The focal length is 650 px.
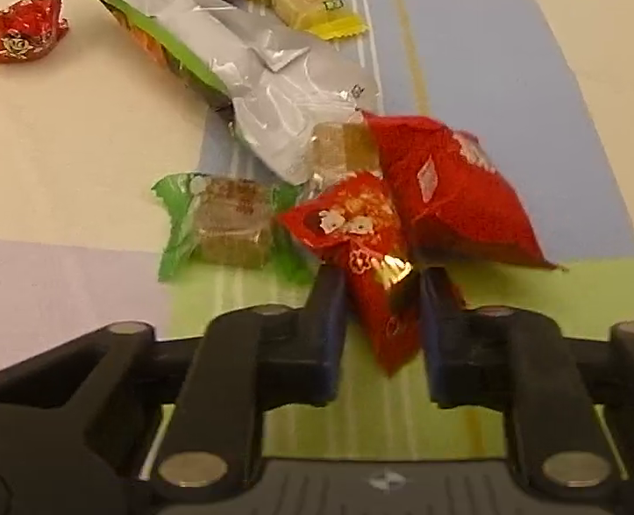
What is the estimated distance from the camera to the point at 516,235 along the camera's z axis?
16.9 centimetres

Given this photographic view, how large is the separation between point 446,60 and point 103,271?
152mm

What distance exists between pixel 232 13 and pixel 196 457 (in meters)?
0.178

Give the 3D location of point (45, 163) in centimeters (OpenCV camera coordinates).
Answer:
(-8.5, -2.6, 19.1)

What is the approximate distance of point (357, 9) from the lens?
0.255 meters

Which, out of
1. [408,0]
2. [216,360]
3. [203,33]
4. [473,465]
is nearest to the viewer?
[473,465]

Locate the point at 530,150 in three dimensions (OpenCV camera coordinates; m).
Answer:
(0.076, -0.037, 0.222)

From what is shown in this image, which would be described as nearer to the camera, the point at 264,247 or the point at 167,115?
the point at 264,247

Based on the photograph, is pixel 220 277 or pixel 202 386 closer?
pixel 202 386

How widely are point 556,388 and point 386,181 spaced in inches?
4.12

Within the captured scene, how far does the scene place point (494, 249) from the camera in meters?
0.173

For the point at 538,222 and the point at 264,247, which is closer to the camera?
the point at 264,247

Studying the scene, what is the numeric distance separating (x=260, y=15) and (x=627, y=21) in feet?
0.617

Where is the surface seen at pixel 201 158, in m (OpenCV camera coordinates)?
(-0.036, -0.030, 0.201)

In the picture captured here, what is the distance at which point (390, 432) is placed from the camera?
0.523 ft

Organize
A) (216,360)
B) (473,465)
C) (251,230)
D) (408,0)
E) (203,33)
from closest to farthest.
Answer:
(473,465) < (216,360) < (251,230) < (203,33) < (408,0)

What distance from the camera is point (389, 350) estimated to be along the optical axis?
15.8 centimetres

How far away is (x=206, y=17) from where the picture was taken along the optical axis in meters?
0.206

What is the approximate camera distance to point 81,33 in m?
0.224

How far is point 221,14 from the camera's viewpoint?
21.0 cm

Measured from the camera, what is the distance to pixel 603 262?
0.197 m
